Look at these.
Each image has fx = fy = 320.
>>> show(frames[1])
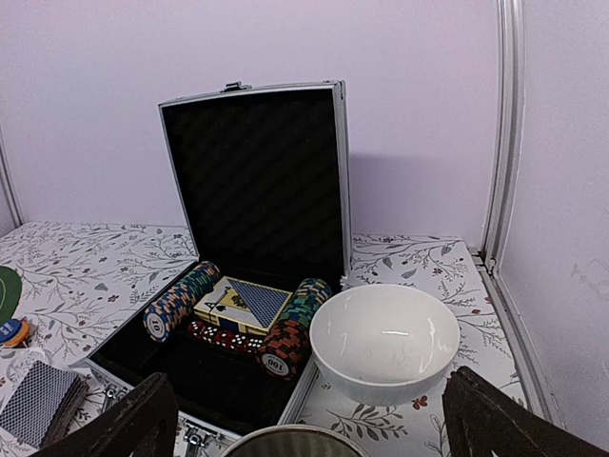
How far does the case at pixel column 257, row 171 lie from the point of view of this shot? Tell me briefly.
About 12.8 inches.

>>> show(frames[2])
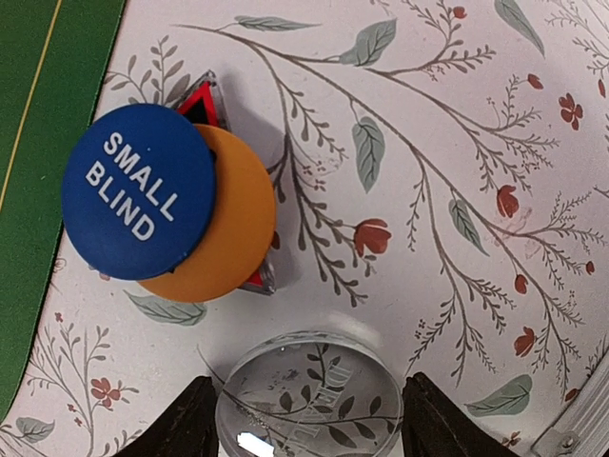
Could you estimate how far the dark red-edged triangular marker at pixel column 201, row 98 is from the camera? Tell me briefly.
About 3.3 inches.

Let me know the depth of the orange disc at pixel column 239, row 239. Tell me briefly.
About 3.2 inches from the camera.

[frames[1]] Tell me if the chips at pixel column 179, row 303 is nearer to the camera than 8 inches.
no

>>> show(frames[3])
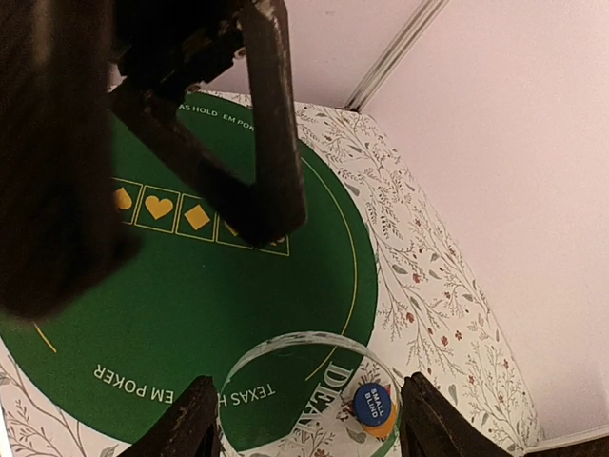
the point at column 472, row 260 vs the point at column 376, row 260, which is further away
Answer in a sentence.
That would be the point at column 472, row 260.

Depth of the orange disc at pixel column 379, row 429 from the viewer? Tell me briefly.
11.4 inches from the camera.

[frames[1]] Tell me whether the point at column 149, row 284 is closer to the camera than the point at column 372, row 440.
no

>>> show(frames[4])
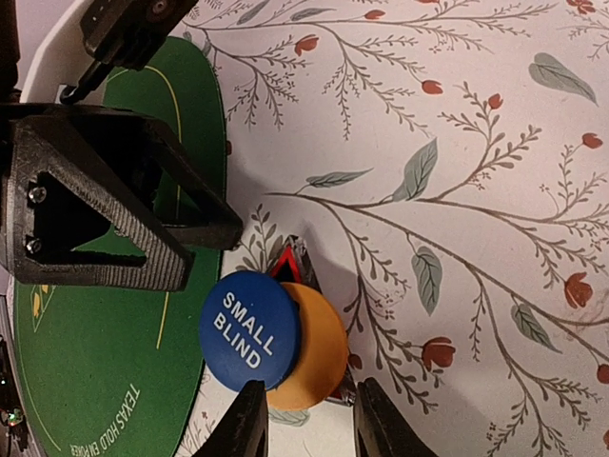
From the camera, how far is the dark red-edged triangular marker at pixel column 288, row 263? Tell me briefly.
Roughly 4.9 inches from the viewpoint.

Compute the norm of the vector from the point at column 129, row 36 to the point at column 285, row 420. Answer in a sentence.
My estimate is 6.6 inches.

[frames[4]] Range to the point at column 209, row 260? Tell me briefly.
Around 6.1 inches.

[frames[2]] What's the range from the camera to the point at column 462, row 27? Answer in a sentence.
It's 3.9 inches away.

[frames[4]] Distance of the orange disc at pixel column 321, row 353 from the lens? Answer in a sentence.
I'd estimate 4.1 inches.

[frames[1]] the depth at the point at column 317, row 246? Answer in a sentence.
Its depth is about 13.7 inches.

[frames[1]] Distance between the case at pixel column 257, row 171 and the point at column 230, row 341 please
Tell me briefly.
Roughly 6.7 inches.

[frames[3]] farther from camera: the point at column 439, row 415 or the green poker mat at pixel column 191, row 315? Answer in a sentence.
The green poker mat at pixel column 191, row 315 is the farther one.

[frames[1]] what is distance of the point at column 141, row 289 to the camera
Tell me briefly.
Close to 16.1 inches.

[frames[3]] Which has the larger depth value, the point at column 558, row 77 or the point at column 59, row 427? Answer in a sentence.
It's the point at column 558, row 77.

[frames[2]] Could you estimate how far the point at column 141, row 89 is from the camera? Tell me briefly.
Roughly 3.7 inches.

